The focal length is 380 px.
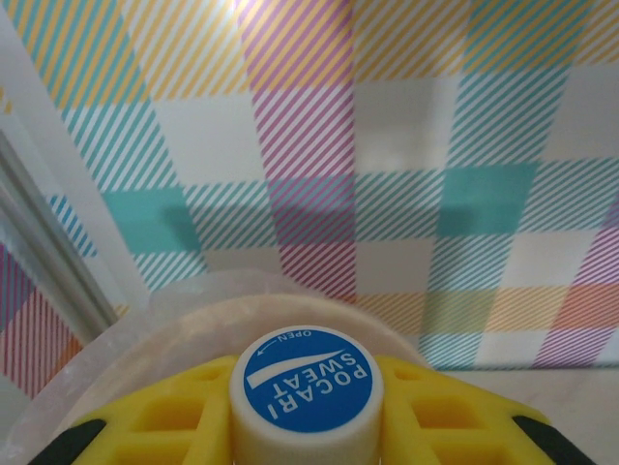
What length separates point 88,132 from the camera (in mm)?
346

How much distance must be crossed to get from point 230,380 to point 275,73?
11.24 inches

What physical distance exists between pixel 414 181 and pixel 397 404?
1.080ft

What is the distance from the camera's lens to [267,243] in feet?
1.406

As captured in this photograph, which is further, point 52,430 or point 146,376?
point 146,376

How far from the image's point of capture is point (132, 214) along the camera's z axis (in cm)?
40.6

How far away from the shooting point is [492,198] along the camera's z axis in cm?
38.3

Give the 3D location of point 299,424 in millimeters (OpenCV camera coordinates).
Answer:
(-1, 34, 67)

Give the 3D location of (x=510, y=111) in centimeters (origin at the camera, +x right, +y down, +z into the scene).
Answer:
(17.9, -10.6, 32.7)

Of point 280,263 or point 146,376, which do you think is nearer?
point 146,376

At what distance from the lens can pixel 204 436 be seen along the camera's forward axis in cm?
6.0

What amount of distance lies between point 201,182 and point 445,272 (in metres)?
0.297

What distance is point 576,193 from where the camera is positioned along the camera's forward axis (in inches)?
14.86

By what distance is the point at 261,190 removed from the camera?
0.384 meters

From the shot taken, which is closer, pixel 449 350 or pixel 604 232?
pixel 604 232

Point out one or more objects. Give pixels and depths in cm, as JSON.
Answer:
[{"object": "bin", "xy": [145, 325], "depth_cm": 28.8}, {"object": "wall", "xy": [387, 195], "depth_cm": 38.5}, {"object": "blue-capped bottle", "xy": [306, 383], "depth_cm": 7.6}]

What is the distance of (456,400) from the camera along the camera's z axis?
0.069 meters

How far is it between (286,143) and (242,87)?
6.3 centimetres
